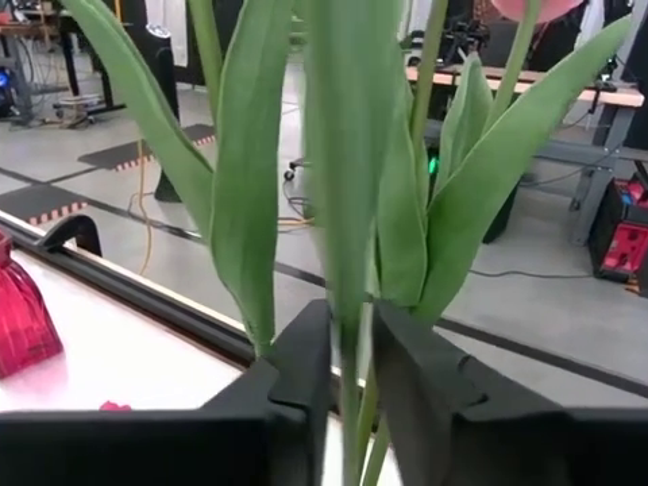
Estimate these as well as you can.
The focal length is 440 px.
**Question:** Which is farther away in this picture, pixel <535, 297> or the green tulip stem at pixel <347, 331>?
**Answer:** That would be pixel <535, 297>.

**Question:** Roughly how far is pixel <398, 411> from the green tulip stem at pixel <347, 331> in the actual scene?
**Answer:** About 0.1 feet apart.

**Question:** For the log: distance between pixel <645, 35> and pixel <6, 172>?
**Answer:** Somewhere around 17.9 feet.

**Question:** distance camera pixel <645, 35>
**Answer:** I'd estimate 13.3 feet.

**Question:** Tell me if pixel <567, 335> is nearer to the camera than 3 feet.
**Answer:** nope

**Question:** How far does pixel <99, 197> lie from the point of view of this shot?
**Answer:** It's 9.0 feet away.

